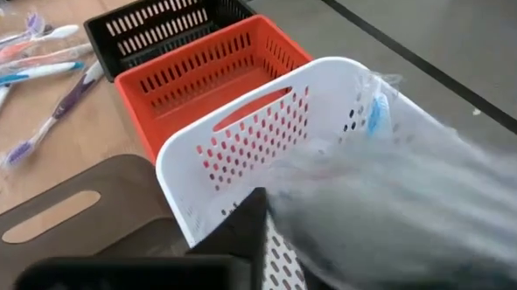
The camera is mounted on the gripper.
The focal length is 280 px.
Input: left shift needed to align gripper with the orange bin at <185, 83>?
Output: yep
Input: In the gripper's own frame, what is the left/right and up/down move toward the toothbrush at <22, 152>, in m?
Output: left 0.23 / down 0.04
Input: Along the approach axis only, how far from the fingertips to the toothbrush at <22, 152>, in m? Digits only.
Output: 0.15
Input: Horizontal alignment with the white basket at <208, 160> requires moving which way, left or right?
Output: left
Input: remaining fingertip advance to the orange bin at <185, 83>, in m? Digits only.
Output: 0.18
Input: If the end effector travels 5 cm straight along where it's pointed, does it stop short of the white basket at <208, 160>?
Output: yep
